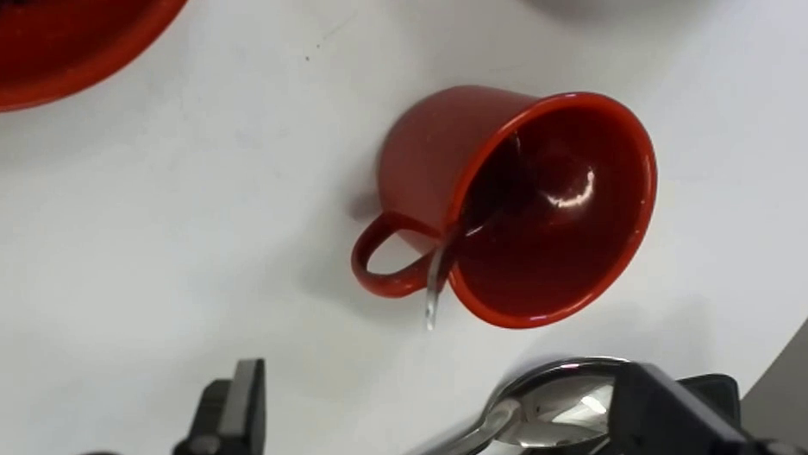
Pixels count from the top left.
Q1. How wide is the mug from the gripper's point of view? Reply in plain English.
A1. I'd estimate 11.3 centimeters.

Q2. When you look at this picture and think about how far things are from the camera, which would you say is nearer, the red bowl or the mug? Reply in plain English.
A2. The red bowl is closer.

